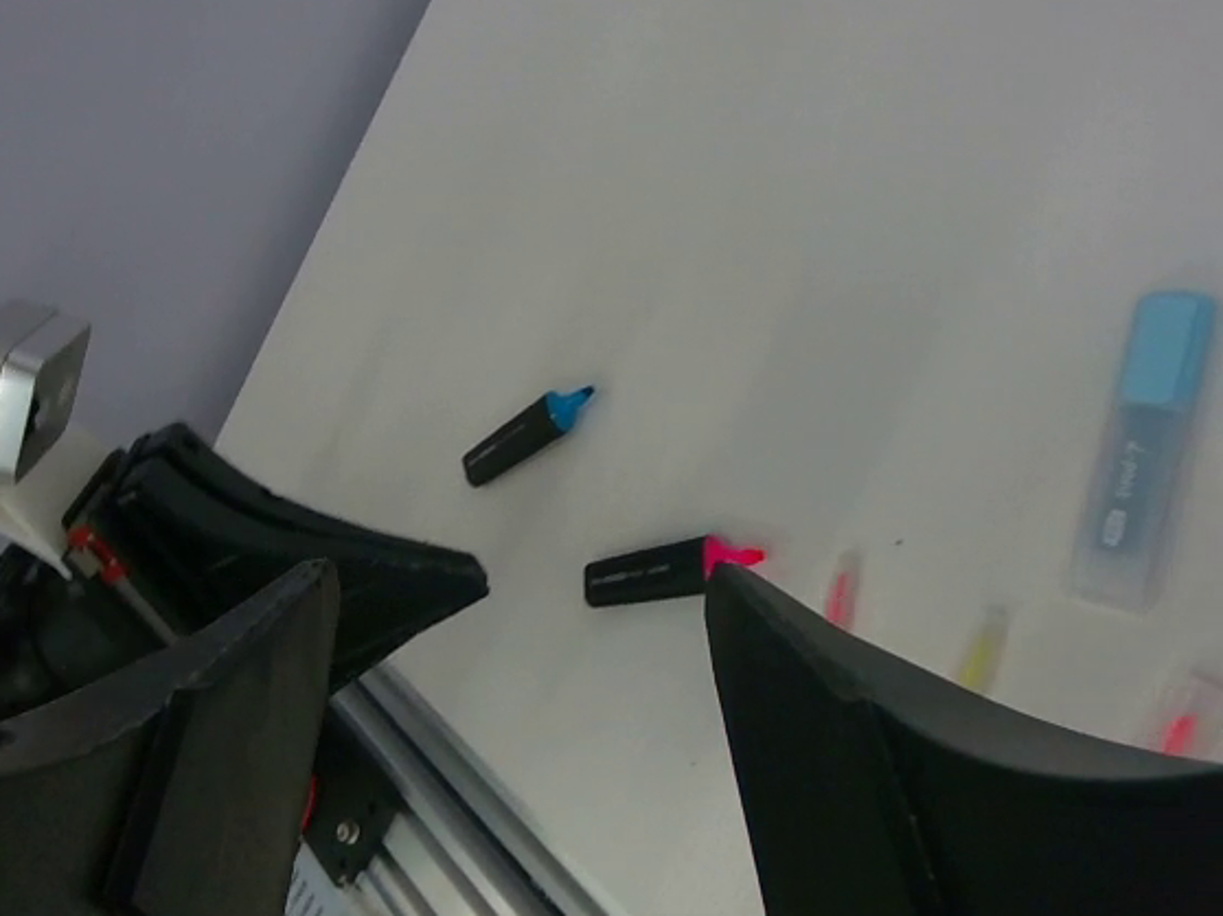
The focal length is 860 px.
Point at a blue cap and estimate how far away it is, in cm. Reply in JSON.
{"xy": [1171, 327], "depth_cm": 30.3}
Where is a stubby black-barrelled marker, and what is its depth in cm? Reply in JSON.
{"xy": [553, 415], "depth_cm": 48.1}
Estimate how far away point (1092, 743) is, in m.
0.071
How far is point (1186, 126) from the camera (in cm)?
32.8
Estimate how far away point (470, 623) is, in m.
0.502
